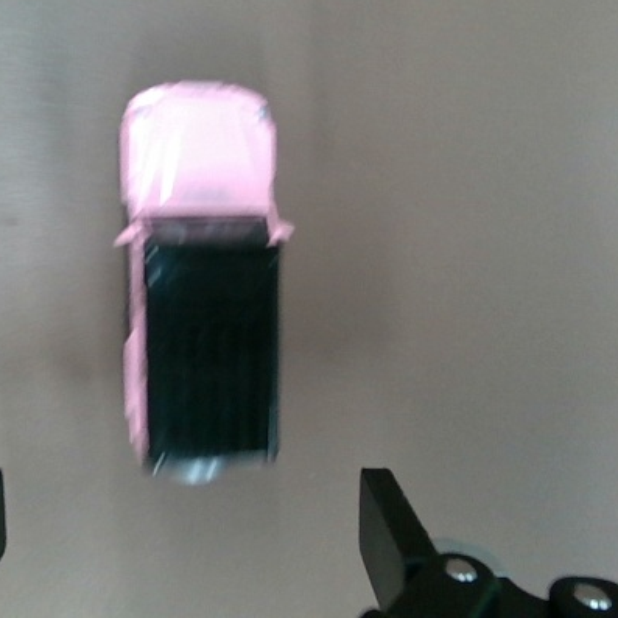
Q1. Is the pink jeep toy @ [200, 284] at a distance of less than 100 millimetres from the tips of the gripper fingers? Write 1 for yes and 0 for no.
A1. 1

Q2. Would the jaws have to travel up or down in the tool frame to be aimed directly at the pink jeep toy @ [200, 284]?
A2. up

